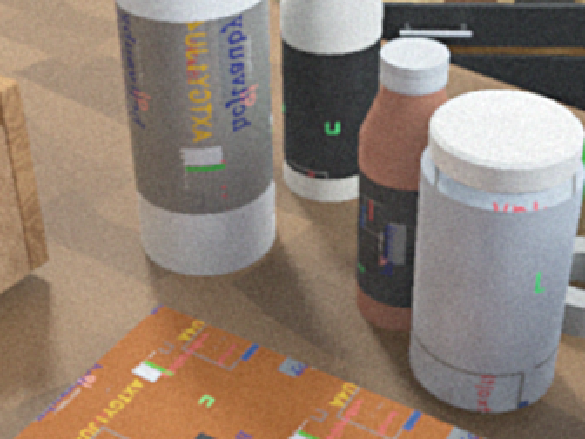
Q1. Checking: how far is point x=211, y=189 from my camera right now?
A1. 22.0 inches

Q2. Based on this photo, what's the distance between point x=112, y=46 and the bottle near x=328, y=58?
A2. 10.9 inches

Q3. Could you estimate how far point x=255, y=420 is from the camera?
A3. 18.8 inches

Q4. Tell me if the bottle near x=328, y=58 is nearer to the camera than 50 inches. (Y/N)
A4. Y

